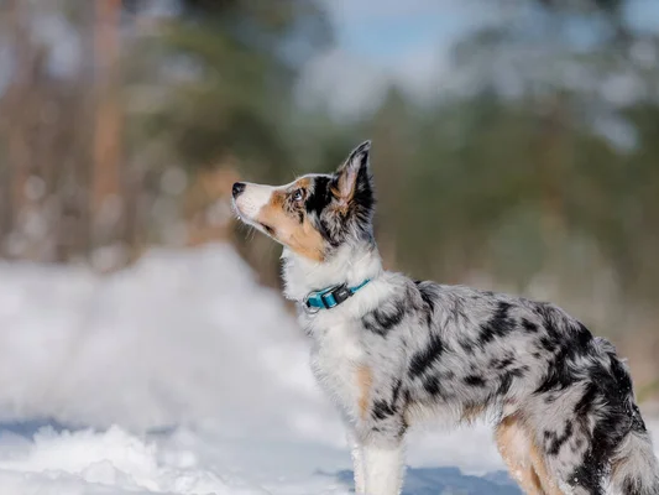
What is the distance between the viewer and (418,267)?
1531cm

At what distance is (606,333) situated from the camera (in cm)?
1420

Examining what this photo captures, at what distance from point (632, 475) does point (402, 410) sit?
4.01ft

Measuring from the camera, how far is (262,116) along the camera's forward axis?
15.3m

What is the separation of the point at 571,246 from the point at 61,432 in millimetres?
10755

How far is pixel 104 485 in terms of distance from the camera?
4775mm

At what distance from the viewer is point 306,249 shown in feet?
17.2

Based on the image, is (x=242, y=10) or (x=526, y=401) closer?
(x=526, y=401)

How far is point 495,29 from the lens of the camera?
16.1 metres

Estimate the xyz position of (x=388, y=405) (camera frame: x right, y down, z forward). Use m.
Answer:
(0.31, 0.83, 5.01)

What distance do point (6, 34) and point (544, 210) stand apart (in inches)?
357

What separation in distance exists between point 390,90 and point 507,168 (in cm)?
242

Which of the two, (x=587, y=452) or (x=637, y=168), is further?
(x=637, y=168)

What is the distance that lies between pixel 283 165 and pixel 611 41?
19.9 feet

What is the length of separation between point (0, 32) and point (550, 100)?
9001 mm

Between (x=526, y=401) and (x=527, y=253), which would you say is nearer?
(x=526, y=401)

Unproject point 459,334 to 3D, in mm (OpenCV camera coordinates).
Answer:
(709, 476, 5207)

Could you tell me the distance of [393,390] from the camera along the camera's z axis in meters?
5.05

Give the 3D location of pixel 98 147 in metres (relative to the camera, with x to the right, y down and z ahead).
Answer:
(-3.79, -1.63, 15.60)

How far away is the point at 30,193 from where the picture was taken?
46.0 feet

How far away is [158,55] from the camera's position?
1556cm
